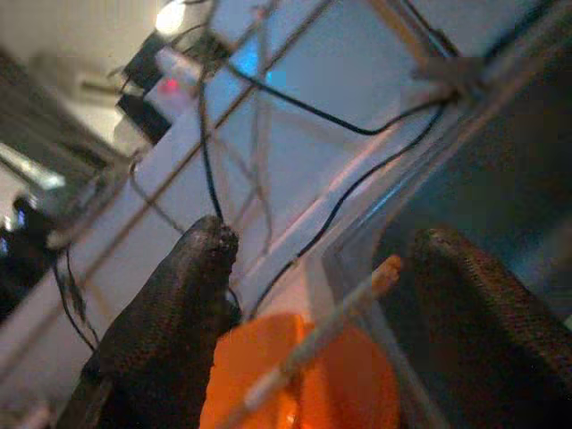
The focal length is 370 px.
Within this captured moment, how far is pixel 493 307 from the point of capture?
2.66 inches

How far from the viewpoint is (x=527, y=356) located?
0.060 m

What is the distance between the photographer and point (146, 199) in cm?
45.5

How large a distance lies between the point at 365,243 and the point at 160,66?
1.066 feet

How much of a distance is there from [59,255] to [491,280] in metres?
0.528

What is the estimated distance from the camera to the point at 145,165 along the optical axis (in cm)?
44.4

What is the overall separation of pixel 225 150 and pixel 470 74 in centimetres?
28.6

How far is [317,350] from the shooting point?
174 mm

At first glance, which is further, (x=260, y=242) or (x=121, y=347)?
(x=260, y=242)

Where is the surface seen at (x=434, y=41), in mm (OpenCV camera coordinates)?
(159, -189, 387)

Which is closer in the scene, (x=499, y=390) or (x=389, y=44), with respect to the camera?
(x=499, y=390)

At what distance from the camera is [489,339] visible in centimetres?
6.8

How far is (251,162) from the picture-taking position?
0.461 meters

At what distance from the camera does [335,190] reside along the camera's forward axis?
47.9 centimetres

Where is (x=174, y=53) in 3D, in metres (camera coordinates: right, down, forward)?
(-0.138, -0.197, 0.435)

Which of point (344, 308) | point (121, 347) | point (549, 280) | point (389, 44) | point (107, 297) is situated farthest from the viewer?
point (107, 297)

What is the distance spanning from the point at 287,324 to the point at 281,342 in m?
0.015

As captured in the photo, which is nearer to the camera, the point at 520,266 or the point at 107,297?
the point at 520,266

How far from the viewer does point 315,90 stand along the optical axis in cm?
43.9

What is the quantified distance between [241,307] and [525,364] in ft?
1.509

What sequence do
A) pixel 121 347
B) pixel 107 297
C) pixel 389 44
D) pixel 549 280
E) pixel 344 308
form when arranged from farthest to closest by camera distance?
pixel 107 297 → pixel 389 44 → pixel 549 280 → pixel 344 308 → pixel 121 347

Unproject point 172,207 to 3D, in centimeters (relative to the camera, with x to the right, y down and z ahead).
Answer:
(-15.0, -1.0, 47.0)

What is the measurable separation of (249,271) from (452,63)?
35.1 cm
